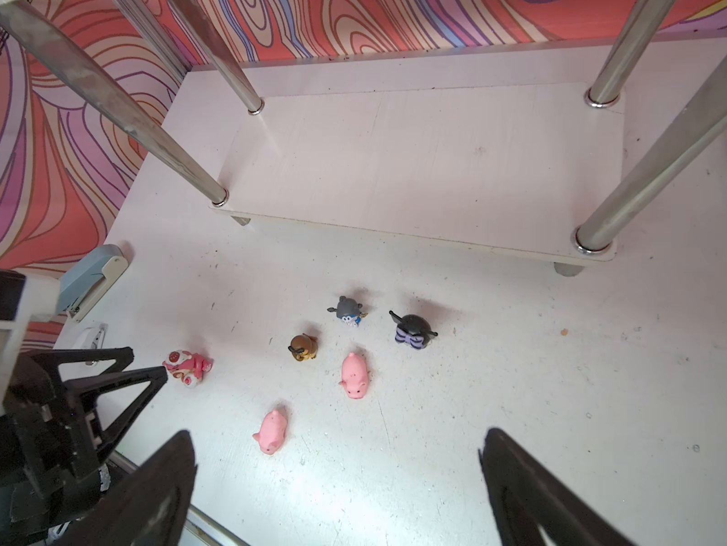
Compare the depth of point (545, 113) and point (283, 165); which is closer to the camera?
point (545, 113)

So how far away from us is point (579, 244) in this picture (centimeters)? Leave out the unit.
32

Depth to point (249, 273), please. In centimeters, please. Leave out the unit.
48

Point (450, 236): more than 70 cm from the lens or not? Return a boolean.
False

